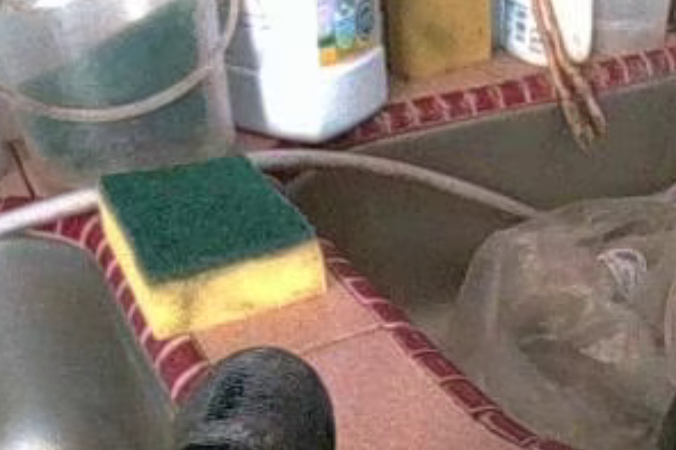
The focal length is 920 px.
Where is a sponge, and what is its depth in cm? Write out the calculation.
Pixel: (211, 247)
Opposite edges: (119, 263), (295, 209)
Span in pixels = sqrt((295 - 119)^2 + (263 - 209)^2) = 184 px
True span: about 7.1 cm
Depth = focal length * true span / span in pixels = 920 * 7.1 / 184 = 35.5 cm
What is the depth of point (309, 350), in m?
0.328
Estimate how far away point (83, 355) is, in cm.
44.0
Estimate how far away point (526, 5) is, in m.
0.572
